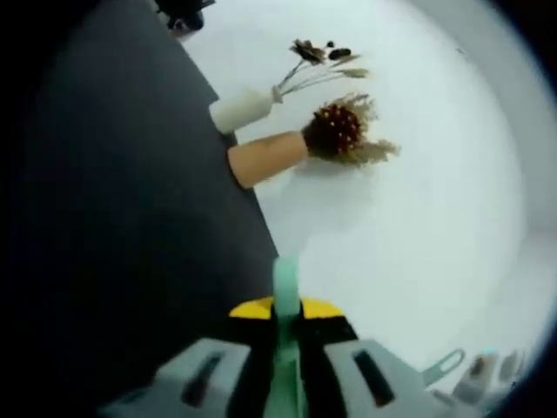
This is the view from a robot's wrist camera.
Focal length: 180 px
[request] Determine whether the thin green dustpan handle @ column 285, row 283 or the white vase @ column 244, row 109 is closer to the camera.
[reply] the thin green dustpan handle
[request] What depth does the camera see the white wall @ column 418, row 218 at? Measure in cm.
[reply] 44.0 centimetres
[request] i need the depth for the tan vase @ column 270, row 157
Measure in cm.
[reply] 31.2 centimetres
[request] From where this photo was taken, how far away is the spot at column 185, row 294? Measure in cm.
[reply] 9.5 centimetres
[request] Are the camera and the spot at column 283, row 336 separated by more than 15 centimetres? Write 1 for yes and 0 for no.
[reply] 0
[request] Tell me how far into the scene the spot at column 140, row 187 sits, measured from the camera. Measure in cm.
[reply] 8.6 centimetres
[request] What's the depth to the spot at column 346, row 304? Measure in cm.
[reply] 45.5 centimetres
